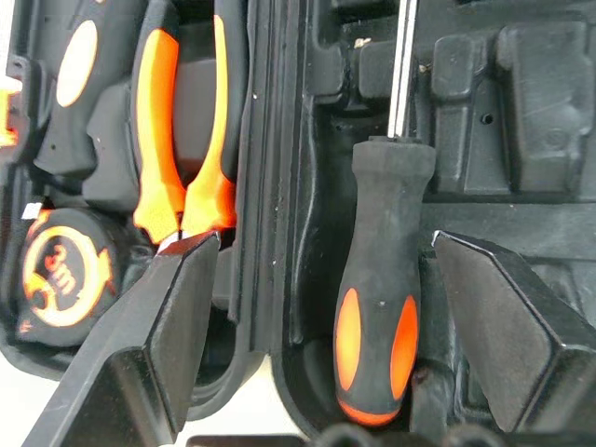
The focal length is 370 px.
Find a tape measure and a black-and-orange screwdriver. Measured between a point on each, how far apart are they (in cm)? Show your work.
Tape measure: pixel (60, 274), depth ~ 15.0 cm
Black-and-orange screwdriver: pixel (381, 290), depth ~ 9.8 cm
Gap across the image ~ 12.1 cm
Depth gap = 15.0 - 9.8 = 5.2 cm
Total distance = sqrt(gap across the image**2 + depth gap**2) = sqrt(12.1**2 + 5.2**2) = 13.2 cm
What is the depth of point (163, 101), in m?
0.14
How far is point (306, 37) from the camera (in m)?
0.12
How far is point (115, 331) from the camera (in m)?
0.06
